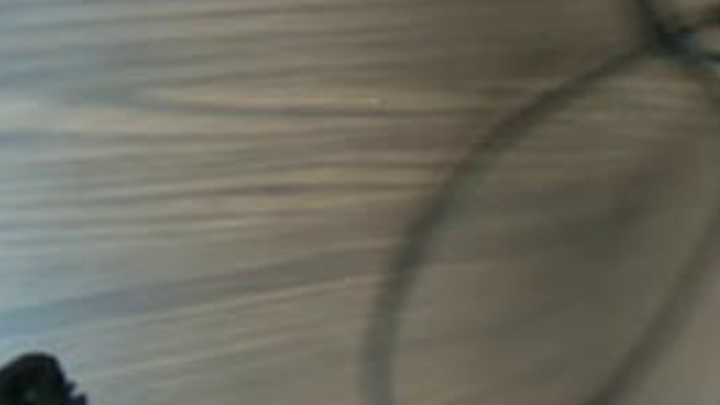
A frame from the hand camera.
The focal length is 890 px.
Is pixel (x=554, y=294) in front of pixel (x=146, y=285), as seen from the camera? no
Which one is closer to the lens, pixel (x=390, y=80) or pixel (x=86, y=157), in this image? pixel (x=86, y=157)
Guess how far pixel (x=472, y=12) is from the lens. 34.7cm
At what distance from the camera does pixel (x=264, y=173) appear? 32.8cm
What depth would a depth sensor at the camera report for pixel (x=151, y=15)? 27.7cm
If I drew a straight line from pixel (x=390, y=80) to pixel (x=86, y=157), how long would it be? 11.5cm
